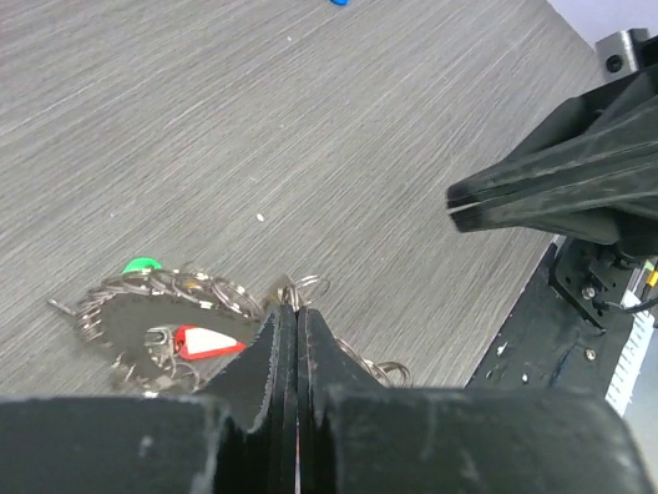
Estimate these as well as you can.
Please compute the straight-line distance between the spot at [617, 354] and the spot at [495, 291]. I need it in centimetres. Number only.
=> 13.0
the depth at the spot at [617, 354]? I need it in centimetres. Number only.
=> 42.8
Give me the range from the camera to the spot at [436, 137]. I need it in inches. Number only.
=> 17.3
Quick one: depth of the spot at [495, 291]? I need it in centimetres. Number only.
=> 40.1
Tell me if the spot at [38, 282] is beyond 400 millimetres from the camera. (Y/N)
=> N.
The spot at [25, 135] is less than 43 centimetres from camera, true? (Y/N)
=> Y.
